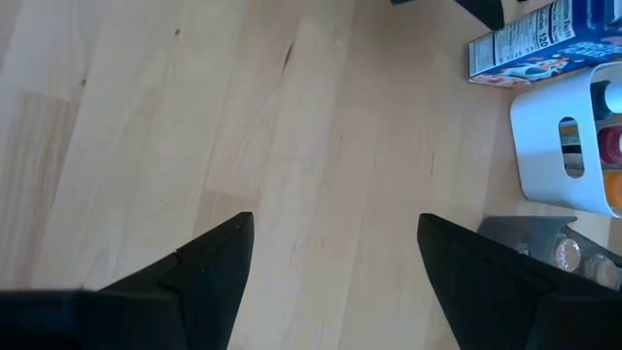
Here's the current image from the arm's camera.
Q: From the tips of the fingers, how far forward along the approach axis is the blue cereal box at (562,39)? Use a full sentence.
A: Measured along the approach axis, the fingertips are short of the blue cereal box at (562,39) by 15.6 centimeters.
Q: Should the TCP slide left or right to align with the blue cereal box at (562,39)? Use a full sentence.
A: Compared with the jaws, the blue cereal box at (562,39) is off to the right.
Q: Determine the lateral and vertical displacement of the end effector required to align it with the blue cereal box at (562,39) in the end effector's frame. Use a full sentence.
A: The in-plane displacement from the gripper axis to the blue cereal box at (562,39) amounts to 17.6 centimeters to the right and 6.7 centimeters up.
